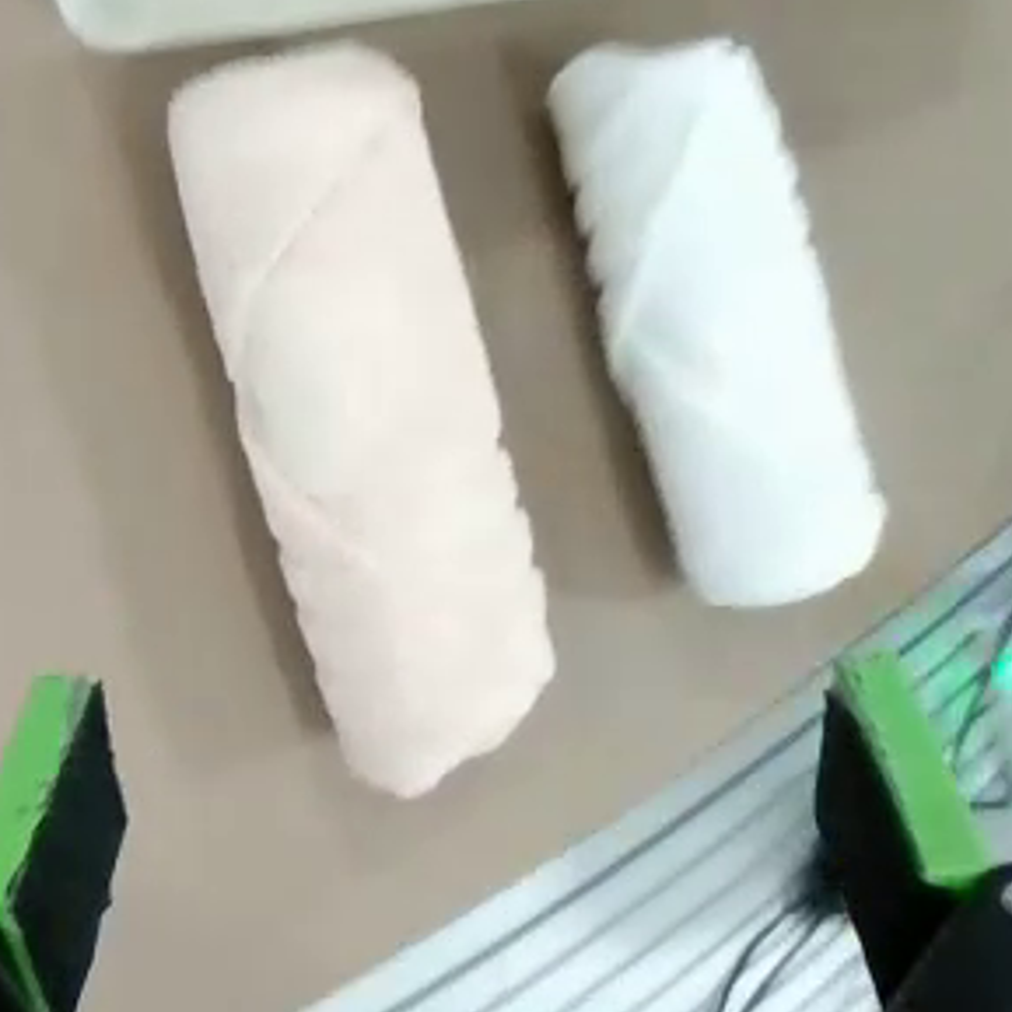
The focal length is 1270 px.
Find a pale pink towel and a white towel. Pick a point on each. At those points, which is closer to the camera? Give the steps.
Pale pink towel: pixel (337, 299), depth ~ 34.4 cm
White towel: pixel (674, 152), depth ~ 43.2 cm
Comparison: 34.4 < 43.2
Closer to the camera: pale pink towel
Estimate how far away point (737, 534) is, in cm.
44.2
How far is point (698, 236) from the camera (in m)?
0.44
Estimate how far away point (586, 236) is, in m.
0.48
